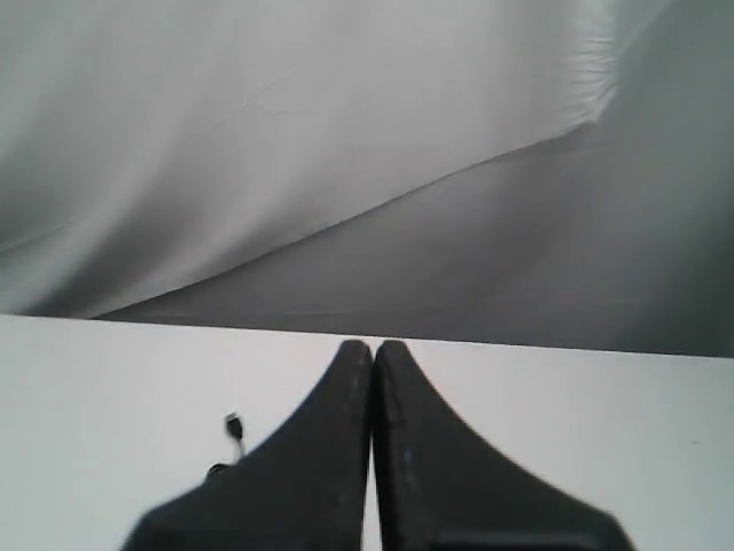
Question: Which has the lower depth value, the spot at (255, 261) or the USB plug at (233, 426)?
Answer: The USB plug at (233, 426).

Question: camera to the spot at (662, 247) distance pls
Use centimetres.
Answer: About 82.0 cm from the camera.

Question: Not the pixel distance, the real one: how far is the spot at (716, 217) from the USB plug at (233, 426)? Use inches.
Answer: That's roughly 26.8 in.

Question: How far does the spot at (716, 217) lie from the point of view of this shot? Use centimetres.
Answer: 77.4 cm or so.

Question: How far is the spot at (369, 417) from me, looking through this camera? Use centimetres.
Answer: About 9.8 cm.

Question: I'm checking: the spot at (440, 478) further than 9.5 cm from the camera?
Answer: No

